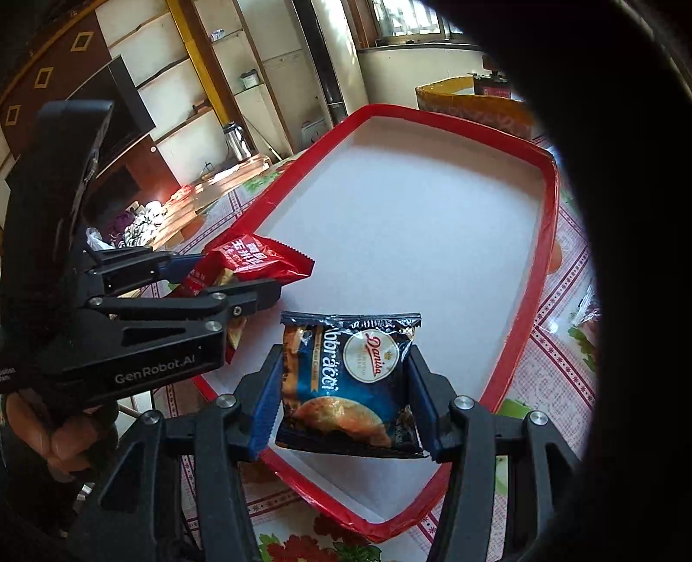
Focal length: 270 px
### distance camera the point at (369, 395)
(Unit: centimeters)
It's 9.9 centimeters away.

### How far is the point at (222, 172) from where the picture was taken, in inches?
62.7 inches, roughly.

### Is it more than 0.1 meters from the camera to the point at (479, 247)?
yep

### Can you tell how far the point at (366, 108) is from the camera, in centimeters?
Somewhere near 24.1 centimeters.

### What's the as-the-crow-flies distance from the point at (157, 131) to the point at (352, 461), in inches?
My estimate is 82.9 inches.

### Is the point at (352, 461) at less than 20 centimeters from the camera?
yep

